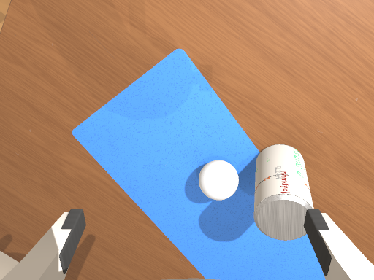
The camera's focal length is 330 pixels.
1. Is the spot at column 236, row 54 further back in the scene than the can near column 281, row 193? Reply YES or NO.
YES
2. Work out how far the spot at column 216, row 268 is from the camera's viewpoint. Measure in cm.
Somewhere near 59.8 centimeters.
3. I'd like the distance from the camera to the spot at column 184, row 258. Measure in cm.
The depth is 60.3 centimeters.
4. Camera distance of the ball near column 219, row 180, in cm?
Its depth is about 44.6 centimeters.
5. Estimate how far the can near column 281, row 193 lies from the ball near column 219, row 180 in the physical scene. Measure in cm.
It comes to 10.4 centimeters.
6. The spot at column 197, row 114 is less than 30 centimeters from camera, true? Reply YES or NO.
NO
